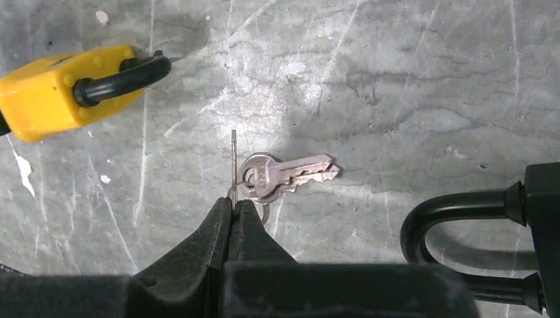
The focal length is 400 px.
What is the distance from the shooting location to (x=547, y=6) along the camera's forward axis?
0.350 ft

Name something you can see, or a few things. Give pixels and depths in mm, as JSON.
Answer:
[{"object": "thin silver key", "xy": [234, 164], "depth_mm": 178}, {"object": "yellow padlock", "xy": [61, 96], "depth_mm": 137}]

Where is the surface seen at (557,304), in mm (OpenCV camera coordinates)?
(77, 41, 117)

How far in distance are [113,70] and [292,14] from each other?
7.6cm

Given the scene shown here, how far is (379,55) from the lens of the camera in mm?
130

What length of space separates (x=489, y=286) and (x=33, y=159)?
258 millimetres

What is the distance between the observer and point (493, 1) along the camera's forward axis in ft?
0.363

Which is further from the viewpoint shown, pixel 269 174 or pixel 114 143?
pixel 114 143

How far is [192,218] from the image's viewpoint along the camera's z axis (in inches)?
8.20

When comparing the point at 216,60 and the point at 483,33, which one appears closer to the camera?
the point at 483,33

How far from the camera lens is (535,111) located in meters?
0.119

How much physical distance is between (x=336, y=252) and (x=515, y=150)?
82 millimetres

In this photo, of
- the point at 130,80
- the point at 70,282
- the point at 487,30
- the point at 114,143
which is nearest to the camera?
the point at 70,282

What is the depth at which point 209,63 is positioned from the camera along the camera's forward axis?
15.8 centimetres

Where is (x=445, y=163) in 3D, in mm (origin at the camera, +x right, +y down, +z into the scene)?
(55, 2, 138)

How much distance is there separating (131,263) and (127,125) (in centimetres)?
10.8

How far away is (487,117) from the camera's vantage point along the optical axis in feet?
0.411

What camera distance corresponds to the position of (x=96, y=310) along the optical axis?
0.101 feet
